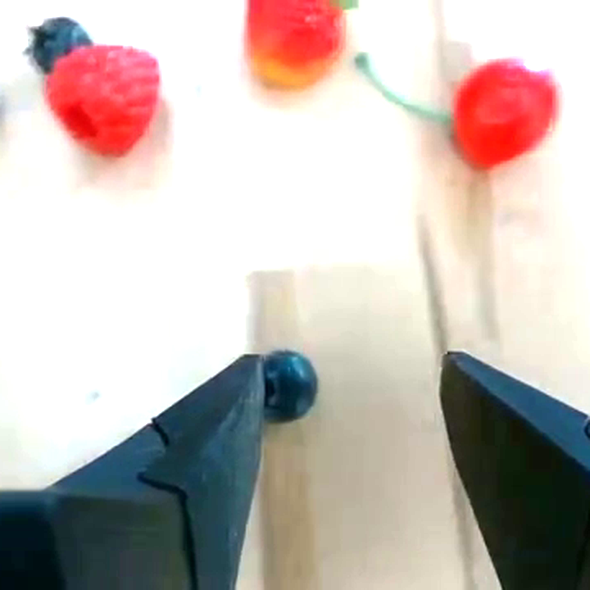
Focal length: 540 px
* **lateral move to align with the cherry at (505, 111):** right 3.4 cm
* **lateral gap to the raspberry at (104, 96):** left 5.5 cm
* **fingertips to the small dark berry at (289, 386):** 1.7 cm
